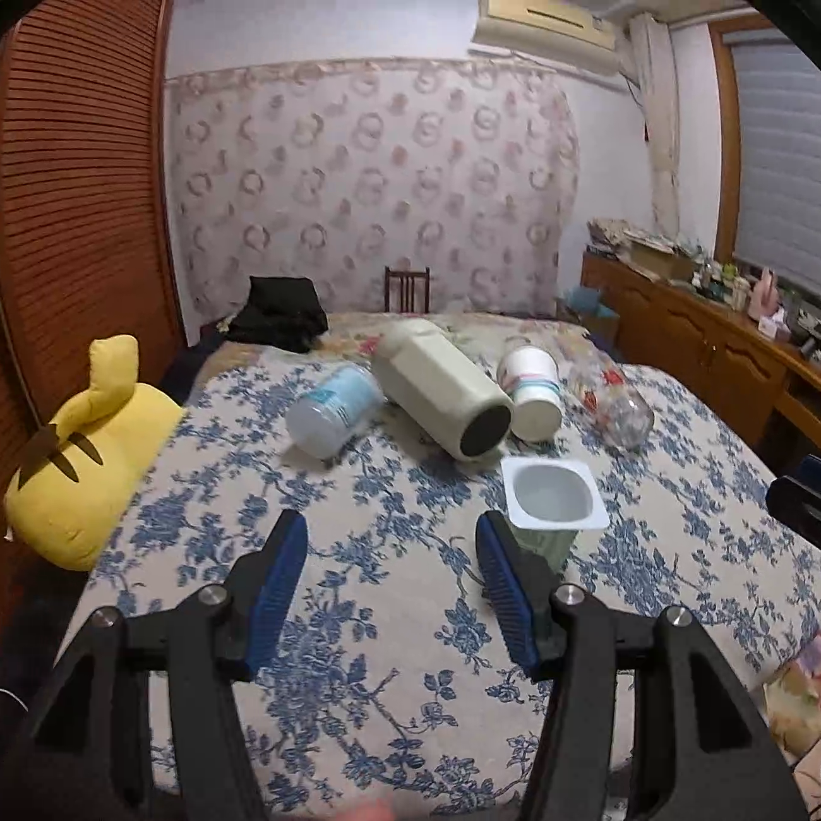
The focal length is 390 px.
Length of the straight line joining the yellow plush toy at (81, 455) and the black bag at (280, 312)?
0.86 metres
Length of the straight line joining the large cream jug at (441, 391) and the chair at (408, 290)?
1.89 metres
Length of the straight line joining the white paper cup at (532, 391) and the blue-white plastic cup at (334, 411)?
0.18 metres
Length of the straight line joining the pale green yogurt cup at (555, 506) and the cluttered wooden cabinet at (713, 341)?
1.48 metres
gripper aperture needed for the blue-white plastic cup at (334, 411)?
0.05 metres
Along whichever side is longest, how long is the blue-white plastic cup at (334, 411)?
0.10 metres
camera to the white paper cup at (532, 391) distance pls
0.33 metres
